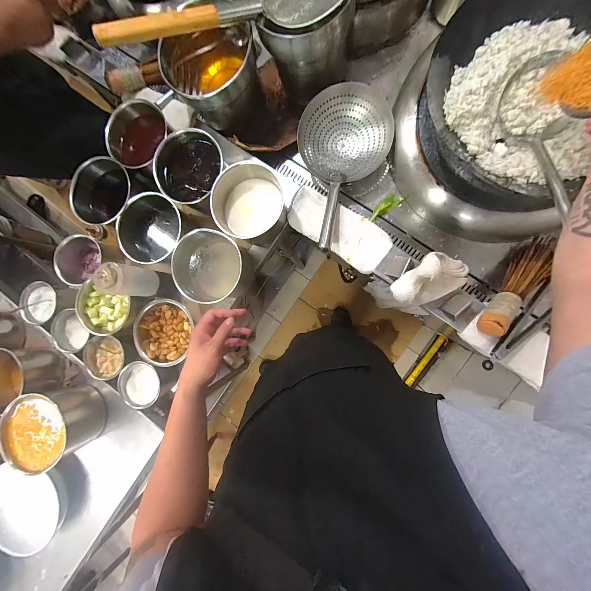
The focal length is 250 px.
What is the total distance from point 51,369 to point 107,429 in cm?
23.0

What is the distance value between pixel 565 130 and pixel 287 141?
2.019 ft

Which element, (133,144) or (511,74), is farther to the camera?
(133,144)

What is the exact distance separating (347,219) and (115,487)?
3.085 feet

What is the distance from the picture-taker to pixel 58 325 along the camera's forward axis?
0.686 metres

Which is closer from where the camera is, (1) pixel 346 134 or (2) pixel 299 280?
(1) pixel 346 134

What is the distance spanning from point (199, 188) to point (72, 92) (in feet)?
2.140

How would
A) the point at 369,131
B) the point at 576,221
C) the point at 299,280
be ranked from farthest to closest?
the point at 299,280 → the point at 369,131 → the point at 576,221

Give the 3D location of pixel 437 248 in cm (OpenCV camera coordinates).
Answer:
(39.7, -13.3, 69.6)

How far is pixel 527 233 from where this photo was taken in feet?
1.801

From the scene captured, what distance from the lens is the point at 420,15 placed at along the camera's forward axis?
2.271 feet

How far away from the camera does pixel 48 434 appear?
1.816 feet

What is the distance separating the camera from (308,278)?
1423 millimetres

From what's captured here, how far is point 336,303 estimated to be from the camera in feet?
4.600

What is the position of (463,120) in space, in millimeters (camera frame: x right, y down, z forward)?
(357, -373, 529)

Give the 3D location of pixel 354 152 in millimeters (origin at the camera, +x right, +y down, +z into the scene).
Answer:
(165, -396, 691)

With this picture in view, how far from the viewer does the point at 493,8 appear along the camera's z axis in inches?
18.54

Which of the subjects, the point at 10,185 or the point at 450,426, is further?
the point at 10,185

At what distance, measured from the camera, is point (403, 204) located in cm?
69.6

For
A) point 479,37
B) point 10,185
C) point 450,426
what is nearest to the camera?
point 450,426

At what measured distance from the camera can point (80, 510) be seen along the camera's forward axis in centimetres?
65.4

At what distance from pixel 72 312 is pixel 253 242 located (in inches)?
21.28

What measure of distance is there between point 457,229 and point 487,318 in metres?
0.242
